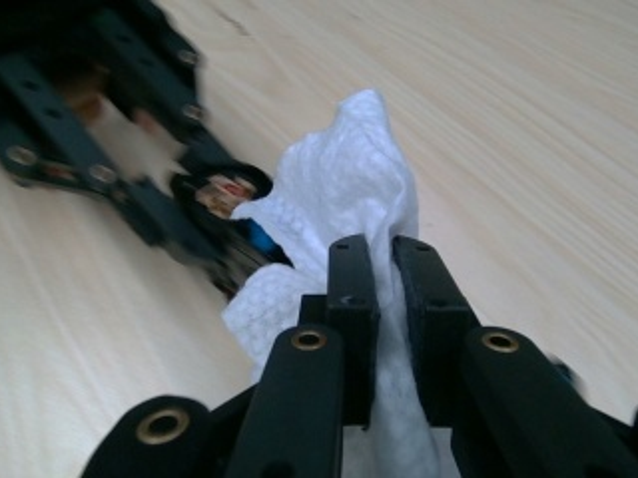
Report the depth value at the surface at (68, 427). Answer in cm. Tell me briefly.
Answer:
Measured from the camera, the surface at (68, 427) is 16.0cm away.
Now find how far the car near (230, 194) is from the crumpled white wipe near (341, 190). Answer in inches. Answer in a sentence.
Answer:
A string stretched from the crumpled white wipe near (341, 190) to the car near (230, 194) would measure 2.1in.
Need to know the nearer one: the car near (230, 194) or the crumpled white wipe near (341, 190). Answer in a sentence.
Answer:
From the camera's viewpoint, the closer of the car near (230, 194) and the crumpled white wipe near (341, 190) is the crumpled white wipe.
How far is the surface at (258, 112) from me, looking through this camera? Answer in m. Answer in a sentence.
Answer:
In camera coordinates, the surface at (258, 112) has a depth of 0.263m.
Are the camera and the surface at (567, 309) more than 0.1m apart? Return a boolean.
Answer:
true
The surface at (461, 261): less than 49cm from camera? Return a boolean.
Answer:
true
